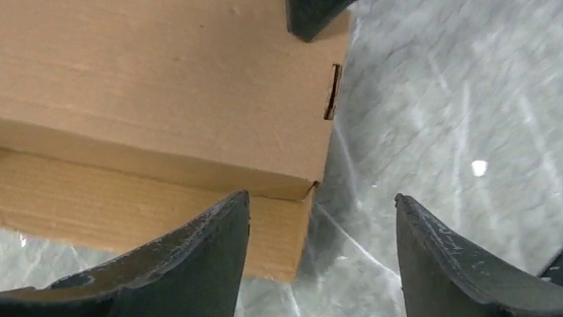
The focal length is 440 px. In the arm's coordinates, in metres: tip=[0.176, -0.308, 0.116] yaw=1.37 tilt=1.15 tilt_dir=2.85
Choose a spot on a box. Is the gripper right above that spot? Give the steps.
Box: at (124, 96)
Spot straight below the gripper: (296, 223)
Error right in the image ≈ -0.083 m
Error up in the image ≈ 0.051 m
Image right, in the arm's axes = (cos(yaw), sin(yaw)) = (cos(1.37), sin(1.37)) = (0.199, 0.980)
Image up, in the arm's axes = (-sin(yaw), cos(yaw)) = (-0.980, 0.199)
Move = error right × image right + error up × image up = -0.083 × (0.199, 0.980) + 0.051 × (-0.980, 0.199) = (-0.066, -0.071) m
New position = tip + move = (0.176, -0.308) + (-0.066, -0.071) = (0.110, -0.379) m
Distance to move = √((-0.066)² + (-0.071)²) = 0.097 m
Lined up (within 0.02 m)? 0.097 ≥ 0.02, so no
